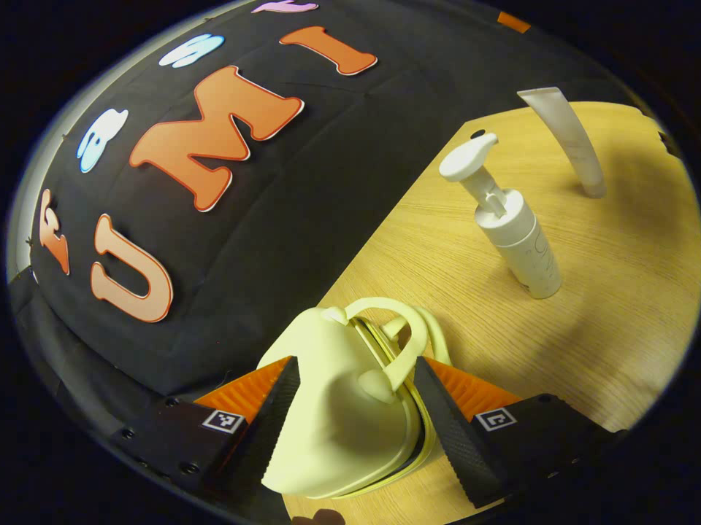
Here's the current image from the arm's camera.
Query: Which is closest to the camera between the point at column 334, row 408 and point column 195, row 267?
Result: the point at column 334, row 408
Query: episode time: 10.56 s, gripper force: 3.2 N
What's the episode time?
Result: The episode time is 10.56 s.
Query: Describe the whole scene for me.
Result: A gripper with black and orange fingers is positioned around a pale yellow bag with a handle on a light wood-look table. A white pump bottle and a whitish tube stand further back on the table. Behind it is a black cloth with colorful cutout letters on it, including orange ones reading U, M and I.
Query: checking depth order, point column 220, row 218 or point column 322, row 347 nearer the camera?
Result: point column 322, row 347
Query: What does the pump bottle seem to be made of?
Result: It looks like white plastic.
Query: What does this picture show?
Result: A wide-angle gripper view of a pale yellow handled bag, a white pump bottle and a tube on a wood-look table, next to black cloth with colorful letters.
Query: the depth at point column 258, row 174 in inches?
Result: roughly 18.2 in
